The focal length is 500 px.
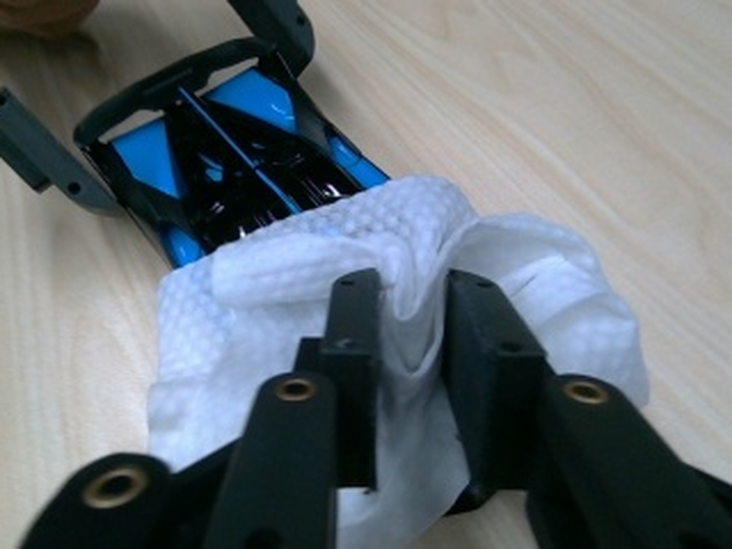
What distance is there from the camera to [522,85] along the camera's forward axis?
19.3cm

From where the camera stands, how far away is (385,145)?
0.18 meters

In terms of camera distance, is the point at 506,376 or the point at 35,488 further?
the point at 35,488

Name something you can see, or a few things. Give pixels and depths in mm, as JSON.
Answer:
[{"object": "wipe", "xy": [538, 284], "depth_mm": 100}]

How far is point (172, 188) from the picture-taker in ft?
0.46

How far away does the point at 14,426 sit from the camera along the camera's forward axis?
0.429 ft

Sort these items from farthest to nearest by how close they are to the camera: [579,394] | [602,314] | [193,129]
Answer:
1. [193,129]
2. [602,314]
3. [579,394]

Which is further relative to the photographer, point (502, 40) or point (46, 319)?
point (502, 40)

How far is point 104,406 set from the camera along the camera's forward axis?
0.435 ft

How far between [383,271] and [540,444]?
4.0 centimetres

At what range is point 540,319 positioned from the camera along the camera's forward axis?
3.81 inches

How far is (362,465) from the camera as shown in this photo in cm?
7.3

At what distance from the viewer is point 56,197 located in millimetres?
174

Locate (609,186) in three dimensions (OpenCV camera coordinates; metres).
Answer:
(0.080, -0.029, 0.164)

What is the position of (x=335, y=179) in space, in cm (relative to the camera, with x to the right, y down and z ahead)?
(-0.9, -2.7, 14.1)

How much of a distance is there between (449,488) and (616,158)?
0.13m

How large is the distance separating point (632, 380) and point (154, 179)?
0.13 metres

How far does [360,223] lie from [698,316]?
0.338ft
